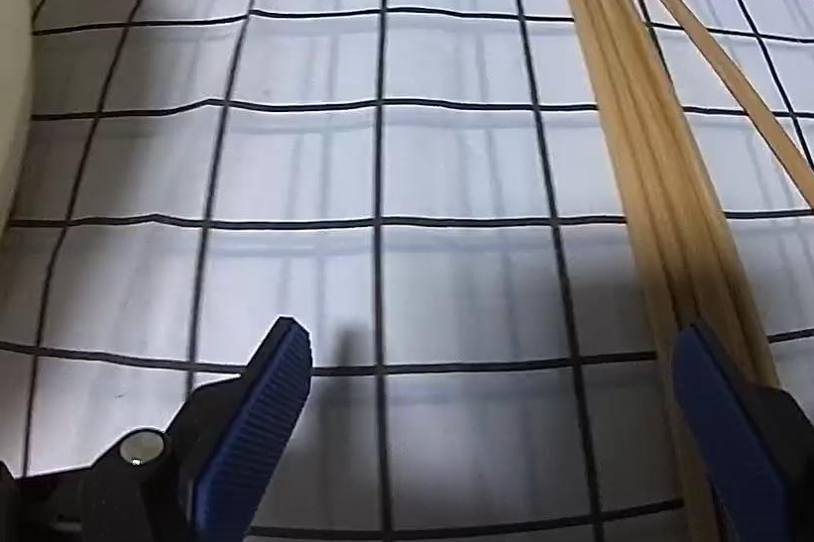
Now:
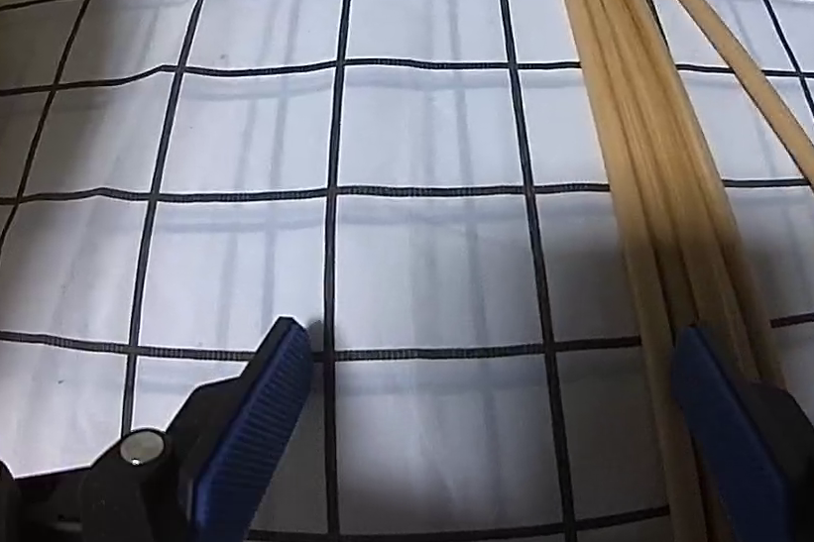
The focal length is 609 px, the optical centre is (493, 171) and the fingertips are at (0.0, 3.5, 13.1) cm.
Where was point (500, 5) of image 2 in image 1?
[522, 50]
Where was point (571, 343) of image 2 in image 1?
[595, 357]
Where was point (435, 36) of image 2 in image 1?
[465, 78]
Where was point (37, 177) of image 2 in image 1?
[85, 202]
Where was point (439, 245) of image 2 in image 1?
[476, 271]
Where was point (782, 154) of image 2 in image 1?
[785, 186]
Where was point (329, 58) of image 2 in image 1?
[369, 98]
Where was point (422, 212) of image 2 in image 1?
[460, 241]
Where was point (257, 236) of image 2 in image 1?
[308, 261]
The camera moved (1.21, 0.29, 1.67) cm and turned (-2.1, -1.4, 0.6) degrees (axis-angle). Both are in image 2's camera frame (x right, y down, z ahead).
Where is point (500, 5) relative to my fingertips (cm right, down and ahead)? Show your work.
Same point in image 1: (522, 50)
Lens distortion: small
Corrected for the turn = (522, 50) rotated by (2.1, 1.4, -0.6) degrees = (536, 26)
Parallax in x = 536 - 500 = 36 px
Pixels from centre = 536 - 493 = 43 px
Depth = (focal length · move right - pixels from centre · move ahead) / parallax = (609 · 1.21 - 43 · 1.67) / 36 = (736.89 - 71.81) / 36 = 665.08 / 36 = 18.5 cm
Right of the camera ≈ 0.2 cm
Down from the camera ≈ -5.2 cm
From the fingertips = (right, down, depth) - fingertips = (0.2, -5.2, 18.5) - (0.0, 3.5, 13.1) = (0.2, -8.7, 5.4) cm
Would the fingertips close on that exact spot? no
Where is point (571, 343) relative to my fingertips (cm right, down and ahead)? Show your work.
Same point in image 1: (595, 357)
Lens distortion: small
Corrected for the turn = (595, 357) rotated by (2.1, 1.4, -0.6) degrees = (611, 332)
Parallax in x = 611 - 571 = 40 px
Pixels from centre = 611 - 493 = 118 px
Depth = (focal length · move right - pixels from centre · move ahead) / parallax = (609 · 1.21 - 118 · 1.67) / 40 = (736.89 - 197.06) / 40 = 539.83 / 40 = 13.5 cm
Right of the camera = (x - centre x) · depth / focal length = (571 - 493) · 13.5 / 609 = 1.7 cm
Down from the camera = (y - centre y) · depth / focal length = (343 - 171) · 13.5 / 609 = 3.8 cm
From the fingertips = (right, down, depth) - fingertips = (1.7, 3.8, 13.5) - (0.0, 3.5, 13.1) = (1.7, 0.3, 0.4) cm
Would the fingertips close on that exact spot? yes
